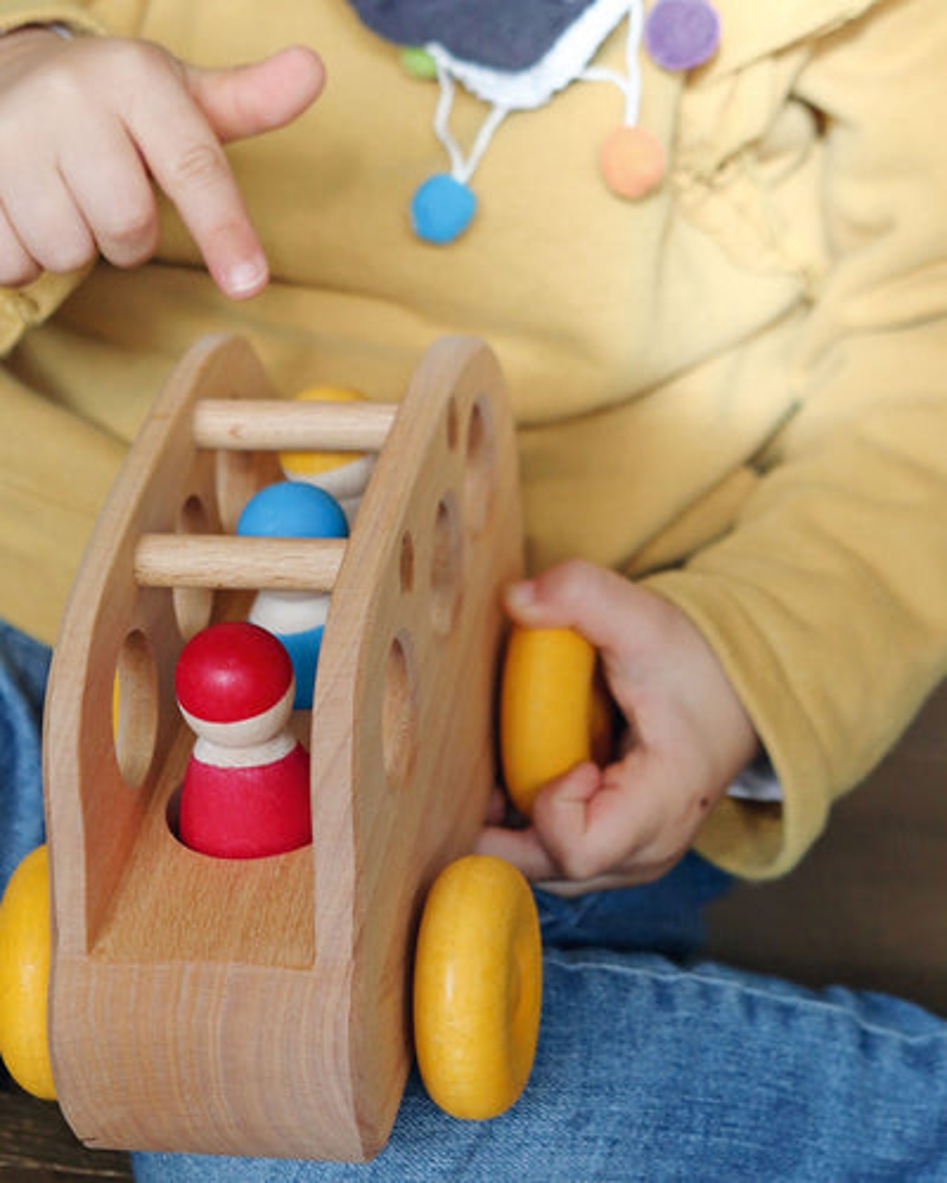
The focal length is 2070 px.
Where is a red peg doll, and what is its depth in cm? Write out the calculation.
Position in the image: (242, 746)
Edge pixels: (230, 623), (252, 857)
Span in pixels = √((252 - 230)² + (857 - 623)²) = 235 px
Physical span ≈ 5.0 cm
Depth = focal length · physical span / span in pixels = 2070 · 5.0 / 235 = 44.0 cm
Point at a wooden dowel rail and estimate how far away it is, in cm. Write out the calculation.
Position in the image: (240, 561)
Edge pixels: (136, 559), (339, 564)
Span in pixels = √((339 - 136)² + (564 - 559)²) = 203 px
Physical span ≈ 4.3 cm
Depth = focal length · physical span / span in pixels = 2070 · 4.3 / 203 = 43.8 cm
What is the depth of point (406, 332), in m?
0.61
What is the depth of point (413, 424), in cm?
44.6
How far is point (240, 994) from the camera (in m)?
0.41
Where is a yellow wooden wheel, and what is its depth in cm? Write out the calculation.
Position in the image: (477, 987)
Edge pixels: (472, 1117), (484, 855)
Span in pixels = √((484 - 472)² + (1117 - 855)²) = 262 px
Physical span ≈ 5.5 cm
Depth = focal length · physical span / span in pixels = 2070 · 5.5 / 262 = 43.5 cm
